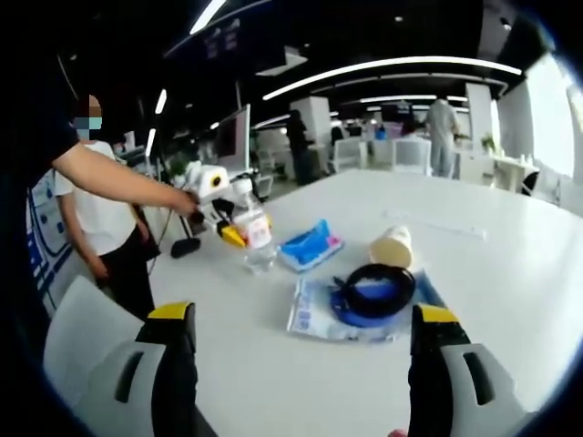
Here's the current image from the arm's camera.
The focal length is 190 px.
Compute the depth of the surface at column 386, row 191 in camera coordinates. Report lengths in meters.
0.675m
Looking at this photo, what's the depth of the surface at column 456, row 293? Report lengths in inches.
8.4in
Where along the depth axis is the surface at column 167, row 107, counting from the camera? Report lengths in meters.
3.081m
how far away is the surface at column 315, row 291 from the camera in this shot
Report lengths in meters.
0.274m
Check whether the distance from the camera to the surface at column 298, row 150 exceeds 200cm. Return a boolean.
True
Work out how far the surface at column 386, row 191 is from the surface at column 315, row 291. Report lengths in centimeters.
54.7cm
